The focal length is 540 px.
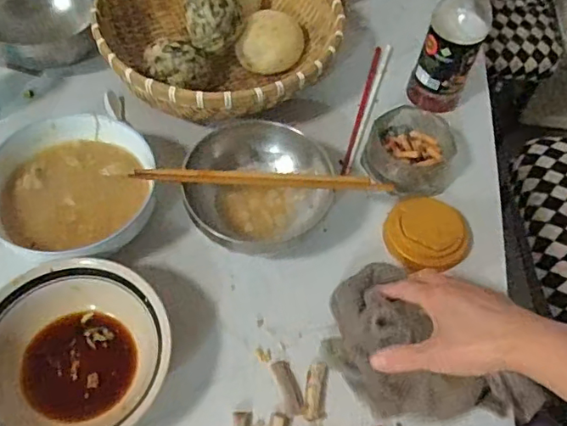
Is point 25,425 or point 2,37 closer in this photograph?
point 25,425

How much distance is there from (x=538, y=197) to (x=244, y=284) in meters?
0.69

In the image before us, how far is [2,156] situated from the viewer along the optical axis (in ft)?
1.86

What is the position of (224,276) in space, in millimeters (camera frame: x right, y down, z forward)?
(-62, 66, 563)

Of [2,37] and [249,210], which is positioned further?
[2,37]

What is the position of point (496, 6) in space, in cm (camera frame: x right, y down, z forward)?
(52.2, -50.6, 133.8)

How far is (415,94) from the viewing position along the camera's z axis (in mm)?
715

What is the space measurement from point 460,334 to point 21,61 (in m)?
0.60

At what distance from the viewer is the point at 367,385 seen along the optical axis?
48.6cm

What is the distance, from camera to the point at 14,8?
692mm

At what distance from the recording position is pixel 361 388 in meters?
0.49

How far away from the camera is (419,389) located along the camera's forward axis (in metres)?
0.46

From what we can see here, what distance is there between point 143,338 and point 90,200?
0.17 m

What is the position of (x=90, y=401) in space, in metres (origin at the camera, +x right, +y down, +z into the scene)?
(-0.170, 0.166, 0.468)

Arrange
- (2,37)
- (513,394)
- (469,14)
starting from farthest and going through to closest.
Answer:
(2,37)
(469,14)
(513,394)

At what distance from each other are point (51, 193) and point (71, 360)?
0.18m

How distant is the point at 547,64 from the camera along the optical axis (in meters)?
1.26

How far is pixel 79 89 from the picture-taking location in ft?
2.24

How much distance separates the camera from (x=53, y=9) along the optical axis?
71.3 centimetres

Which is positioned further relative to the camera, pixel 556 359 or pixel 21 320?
pixel 21 320

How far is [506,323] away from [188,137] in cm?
47.1

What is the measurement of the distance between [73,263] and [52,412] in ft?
0.44

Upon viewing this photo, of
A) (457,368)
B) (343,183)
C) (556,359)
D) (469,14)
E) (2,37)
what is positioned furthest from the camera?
(2,37)
